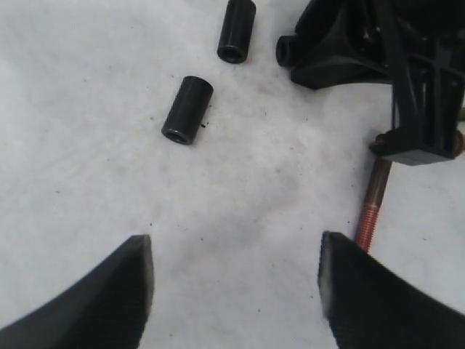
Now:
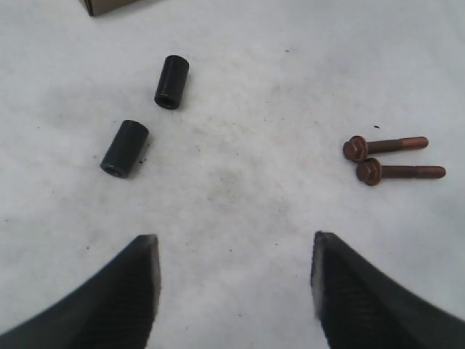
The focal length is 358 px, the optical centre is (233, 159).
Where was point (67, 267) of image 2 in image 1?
hidden
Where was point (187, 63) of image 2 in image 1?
[254, 7]
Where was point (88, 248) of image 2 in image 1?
[151, 223]
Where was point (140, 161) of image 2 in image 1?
[203, 125]
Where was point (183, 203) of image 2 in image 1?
[250, 175]
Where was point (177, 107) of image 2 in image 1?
[242, 61]
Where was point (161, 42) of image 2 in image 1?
out of view
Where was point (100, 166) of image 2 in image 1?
[161, 130]
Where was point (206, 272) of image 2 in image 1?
[275, 251]
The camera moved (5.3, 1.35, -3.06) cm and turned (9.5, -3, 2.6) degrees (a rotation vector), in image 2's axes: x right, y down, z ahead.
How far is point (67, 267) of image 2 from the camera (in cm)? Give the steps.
Match in image 1: hidden, so can't triangulate
Depth by eye ≈ 20.1 cm
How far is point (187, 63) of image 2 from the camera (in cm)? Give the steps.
Match in image 1: (254, 7)
Lens distortion: small
Corrected for the turn = (254, 7) rotated by (-9.5, 3, -2.6) degrees = (266, 71)
Shift in x = 266 − 187 = 79 px
Pixels from centre = 266 − 233 = 33 px
Depth = (focal length × move right − pixels from centre × move ahead) / shift = (358 × 5.3 − 33 × (-3.06)) / 79 = (1897.4 − (-100.98)) / 79 = 1998.38 / 79 = 25.3 cm
